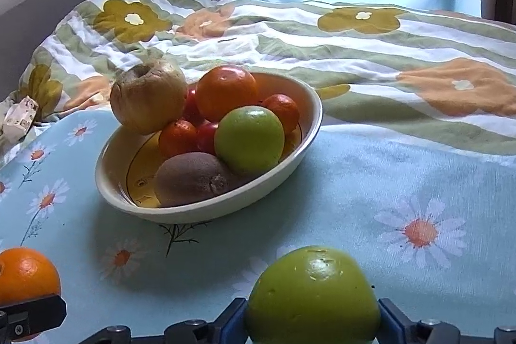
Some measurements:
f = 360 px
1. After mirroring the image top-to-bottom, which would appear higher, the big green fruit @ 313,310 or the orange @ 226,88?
the big green fruit
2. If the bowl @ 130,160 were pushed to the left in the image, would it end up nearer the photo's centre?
no
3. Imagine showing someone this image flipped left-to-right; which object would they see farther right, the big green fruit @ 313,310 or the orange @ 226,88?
the orange
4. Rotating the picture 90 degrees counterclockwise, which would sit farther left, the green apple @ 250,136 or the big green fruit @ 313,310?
the green apple
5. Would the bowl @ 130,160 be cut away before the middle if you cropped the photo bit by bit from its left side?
yes
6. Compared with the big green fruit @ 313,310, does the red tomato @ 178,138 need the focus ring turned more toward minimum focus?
no
